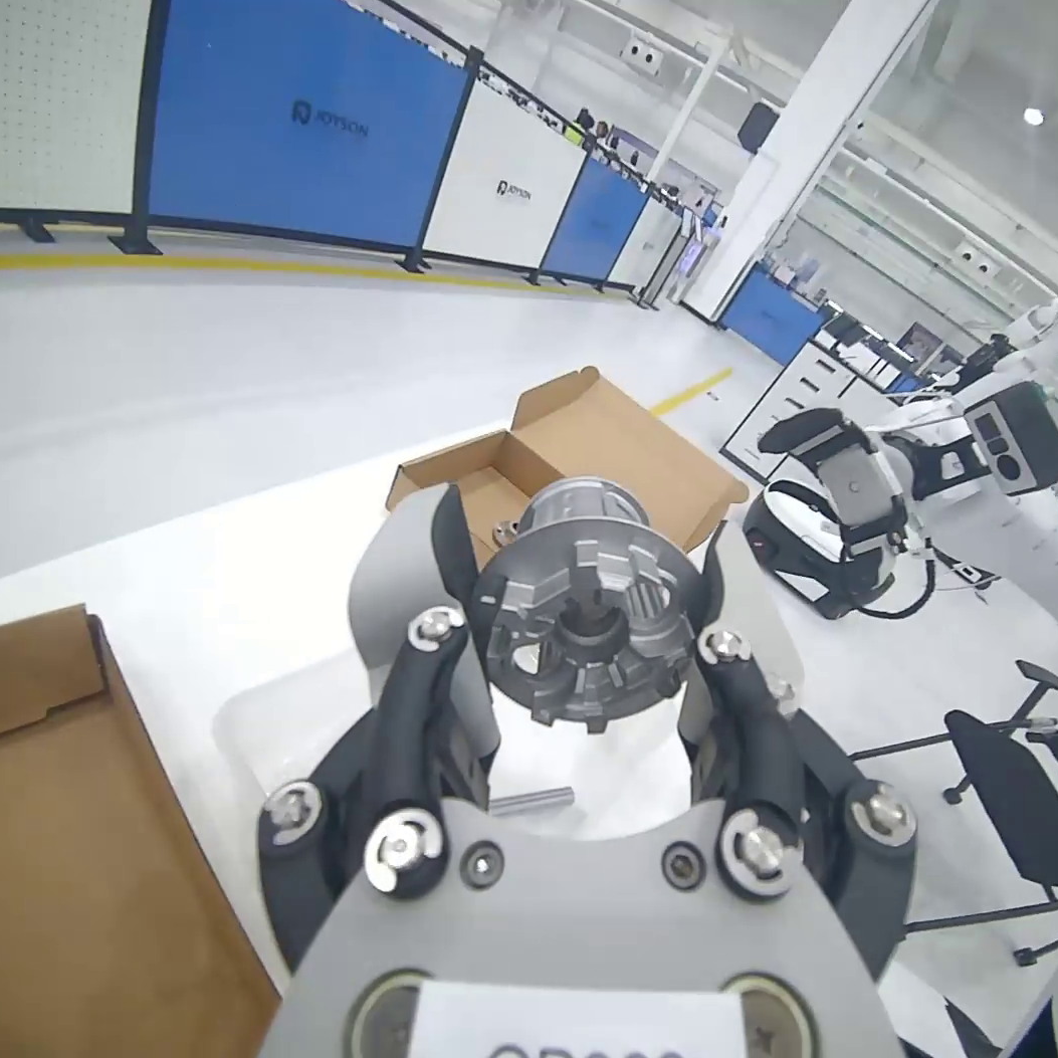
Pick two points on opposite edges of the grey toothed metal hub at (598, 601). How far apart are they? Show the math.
Physical size ≈ 5.6 cm
Edges: (515, 701), (657, 533)
Apparent size = sqrt((657 - 515)^2 + (701 - 533)^2) = 220 px
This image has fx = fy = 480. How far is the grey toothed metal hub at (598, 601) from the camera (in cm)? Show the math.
Distance from the camera = focal length * physical size / apparent size = 480 * 5.6 / 220 = 12.2 cm
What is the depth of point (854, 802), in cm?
7.0
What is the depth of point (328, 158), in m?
2.08
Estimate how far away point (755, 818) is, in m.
0.06
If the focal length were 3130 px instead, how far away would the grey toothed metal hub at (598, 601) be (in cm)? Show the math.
Distance from the camera = focal length * physical size / apparent size = 3130 * 5.6 / 220 = 79.7 cm
